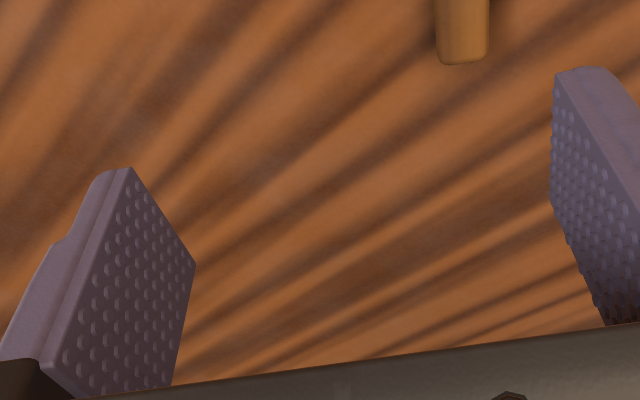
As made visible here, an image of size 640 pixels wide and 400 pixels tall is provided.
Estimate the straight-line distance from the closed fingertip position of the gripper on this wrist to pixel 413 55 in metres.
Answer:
0.14

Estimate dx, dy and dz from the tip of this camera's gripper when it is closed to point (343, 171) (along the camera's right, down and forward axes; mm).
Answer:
(7, -12, 174)

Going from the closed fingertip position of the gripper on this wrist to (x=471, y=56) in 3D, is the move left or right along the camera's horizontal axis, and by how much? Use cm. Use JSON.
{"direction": "right", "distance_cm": 5.9}

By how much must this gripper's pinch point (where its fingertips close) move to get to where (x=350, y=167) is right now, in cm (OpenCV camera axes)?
(1.1, -1.4, 17.1)

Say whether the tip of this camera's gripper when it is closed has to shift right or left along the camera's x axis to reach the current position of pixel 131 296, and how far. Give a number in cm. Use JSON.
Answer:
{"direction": "left", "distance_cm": 4.7}

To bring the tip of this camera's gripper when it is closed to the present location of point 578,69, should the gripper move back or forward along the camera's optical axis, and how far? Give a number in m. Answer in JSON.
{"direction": "back", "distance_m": 0.024}

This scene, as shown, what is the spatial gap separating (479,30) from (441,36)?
15 mm

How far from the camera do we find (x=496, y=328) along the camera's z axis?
1.356ft

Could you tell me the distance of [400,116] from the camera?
27.4 centimetres

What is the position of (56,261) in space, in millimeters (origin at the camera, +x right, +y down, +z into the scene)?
(-52, 12, 107)

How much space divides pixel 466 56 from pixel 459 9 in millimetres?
22

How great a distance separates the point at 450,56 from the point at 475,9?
0.02 metres

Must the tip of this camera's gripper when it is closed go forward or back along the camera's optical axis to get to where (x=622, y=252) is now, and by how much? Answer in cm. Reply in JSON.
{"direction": "back", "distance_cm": 4.0}

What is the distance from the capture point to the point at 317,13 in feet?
0.78

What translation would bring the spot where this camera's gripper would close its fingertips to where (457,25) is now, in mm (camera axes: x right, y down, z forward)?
(50, -68, 91)

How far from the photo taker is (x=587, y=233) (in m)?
0.11

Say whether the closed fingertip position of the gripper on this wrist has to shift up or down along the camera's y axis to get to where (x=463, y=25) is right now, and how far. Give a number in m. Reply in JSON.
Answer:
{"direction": "up", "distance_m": 0.068}

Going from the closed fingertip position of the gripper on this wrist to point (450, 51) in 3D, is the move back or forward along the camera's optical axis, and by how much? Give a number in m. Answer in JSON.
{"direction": "forward", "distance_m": 0.100}

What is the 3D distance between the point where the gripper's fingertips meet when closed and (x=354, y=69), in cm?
13.8

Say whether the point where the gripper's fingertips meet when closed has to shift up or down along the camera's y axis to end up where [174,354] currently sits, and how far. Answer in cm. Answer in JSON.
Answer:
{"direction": "down", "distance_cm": 4.1}
